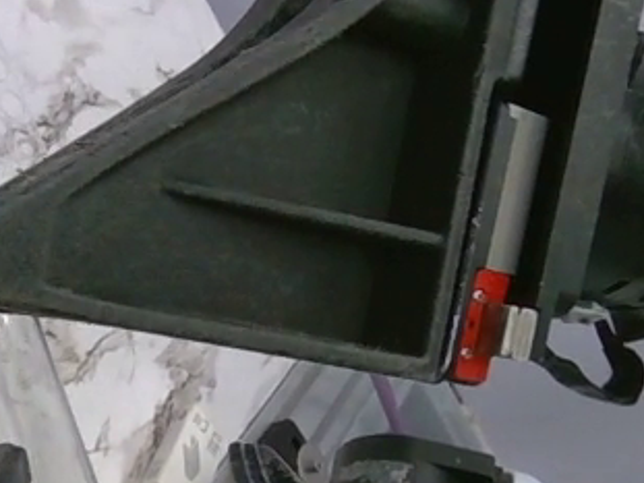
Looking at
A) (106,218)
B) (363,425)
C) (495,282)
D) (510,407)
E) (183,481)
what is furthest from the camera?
(510,407)

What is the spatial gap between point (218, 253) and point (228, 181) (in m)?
0.012

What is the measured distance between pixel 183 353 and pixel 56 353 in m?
0.091

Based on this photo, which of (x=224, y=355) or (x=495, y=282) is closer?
(x=495, y=282)

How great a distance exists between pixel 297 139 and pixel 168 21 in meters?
0.455

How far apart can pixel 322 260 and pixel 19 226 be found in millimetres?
53

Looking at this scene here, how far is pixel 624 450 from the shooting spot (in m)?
0.708

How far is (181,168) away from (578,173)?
2.69 inches

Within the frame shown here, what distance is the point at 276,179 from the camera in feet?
0.504

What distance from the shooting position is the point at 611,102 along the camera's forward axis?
0.167 metres

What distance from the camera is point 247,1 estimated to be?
2.118ft

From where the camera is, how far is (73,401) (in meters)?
0.419

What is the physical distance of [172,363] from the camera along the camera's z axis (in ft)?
1.583

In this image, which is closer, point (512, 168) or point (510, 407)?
point (512, 168)

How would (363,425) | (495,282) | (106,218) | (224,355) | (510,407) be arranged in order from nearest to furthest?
(106,218), (495,282), (224,355), (363,425), (510,407)

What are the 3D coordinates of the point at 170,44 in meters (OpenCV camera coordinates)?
(-0.098, -0.124, 0.578)

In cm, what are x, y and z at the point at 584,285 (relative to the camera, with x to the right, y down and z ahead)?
(5.4, 1.0, 20.1)

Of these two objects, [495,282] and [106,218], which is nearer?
[106,218]

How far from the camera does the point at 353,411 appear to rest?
600 mm

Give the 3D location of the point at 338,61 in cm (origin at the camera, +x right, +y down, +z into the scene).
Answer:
(0.2, -3.0, 15.9)

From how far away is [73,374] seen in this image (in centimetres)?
42.4

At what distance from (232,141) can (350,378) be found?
0.481m

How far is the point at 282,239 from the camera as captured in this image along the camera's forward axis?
0.154m
